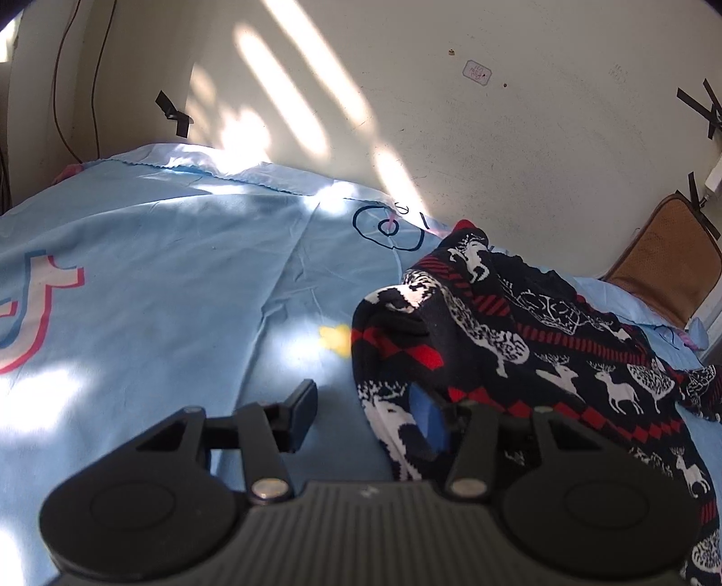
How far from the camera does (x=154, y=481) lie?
0.054 m

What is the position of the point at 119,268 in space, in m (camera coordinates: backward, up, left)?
(-0.178, 0.029, 0.167)

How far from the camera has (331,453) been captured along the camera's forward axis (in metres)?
0.145

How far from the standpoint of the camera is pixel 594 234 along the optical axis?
17.44 inches

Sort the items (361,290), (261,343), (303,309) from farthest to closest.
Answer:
(361,290) → (303,309) → (261,343)

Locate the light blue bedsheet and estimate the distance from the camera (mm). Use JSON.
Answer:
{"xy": [181, 280], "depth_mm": 193}

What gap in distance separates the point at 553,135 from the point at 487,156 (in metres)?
0.104

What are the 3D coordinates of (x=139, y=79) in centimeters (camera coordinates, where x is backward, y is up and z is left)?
(-29.9, 32.5, 32.1)

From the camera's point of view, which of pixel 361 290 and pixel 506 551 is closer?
pixel 506 551

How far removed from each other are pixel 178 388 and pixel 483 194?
42.1 cm

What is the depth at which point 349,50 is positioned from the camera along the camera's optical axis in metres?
0.307

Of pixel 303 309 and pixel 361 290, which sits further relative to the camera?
pixel 361 290

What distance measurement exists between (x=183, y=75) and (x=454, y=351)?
460 mm

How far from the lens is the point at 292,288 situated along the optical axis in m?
0.225

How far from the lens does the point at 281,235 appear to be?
0.274 m

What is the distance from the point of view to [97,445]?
0.328 feet

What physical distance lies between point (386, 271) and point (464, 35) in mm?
309

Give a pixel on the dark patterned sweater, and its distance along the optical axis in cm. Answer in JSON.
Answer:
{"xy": [519, 343], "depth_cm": 23.8}

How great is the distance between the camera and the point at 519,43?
0.284 m
